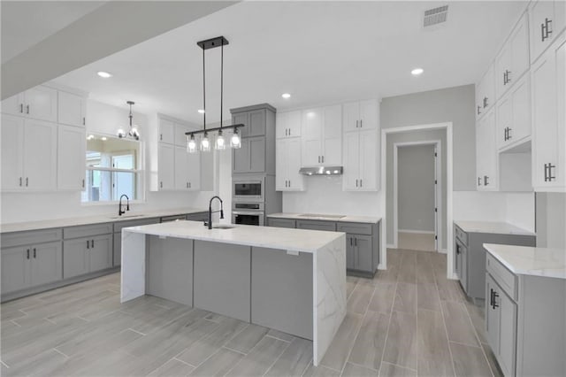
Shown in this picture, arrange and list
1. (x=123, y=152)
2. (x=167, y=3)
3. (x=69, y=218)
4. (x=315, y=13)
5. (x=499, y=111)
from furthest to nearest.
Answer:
(x=123, y=152) > (x=69, y=218) > (x=499, y=111) > (x=315, y=13) > (x=167, y=3)

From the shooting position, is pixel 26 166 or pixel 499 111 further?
pixel 26 166

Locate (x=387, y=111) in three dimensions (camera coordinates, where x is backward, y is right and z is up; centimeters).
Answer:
(-443, 177, 131)

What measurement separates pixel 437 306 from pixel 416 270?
143cm

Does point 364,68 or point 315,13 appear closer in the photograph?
point 315,13

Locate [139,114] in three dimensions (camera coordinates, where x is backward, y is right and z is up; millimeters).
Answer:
(-5410, -2973, 1527)

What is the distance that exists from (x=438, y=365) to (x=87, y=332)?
3.08 metres

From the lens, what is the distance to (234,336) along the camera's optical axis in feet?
7.91

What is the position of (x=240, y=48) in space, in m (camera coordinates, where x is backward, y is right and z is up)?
(-2.90, -0.48, 1.55)

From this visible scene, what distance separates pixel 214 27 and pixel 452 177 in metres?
3.81

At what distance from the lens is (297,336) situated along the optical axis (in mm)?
2416

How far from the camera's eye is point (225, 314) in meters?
2.78

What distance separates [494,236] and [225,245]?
3.01m

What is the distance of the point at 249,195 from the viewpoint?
495 cm

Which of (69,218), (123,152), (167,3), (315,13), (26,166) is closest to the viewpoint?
(167,3)

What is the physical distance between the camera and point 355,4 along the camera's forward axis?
7.29ft

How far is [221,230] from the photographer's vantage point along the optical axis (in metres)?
2.89

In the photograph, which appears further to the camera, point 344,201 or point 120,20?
point 344,201

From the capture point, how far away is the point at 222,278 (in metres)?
2.80

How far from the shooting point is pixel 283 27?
8.31 ft

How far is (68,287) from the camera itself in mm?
3637

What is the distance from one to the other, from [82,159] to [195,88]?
2.21 m

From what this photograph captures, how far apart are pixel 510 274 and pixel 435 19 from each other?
7.23 ft
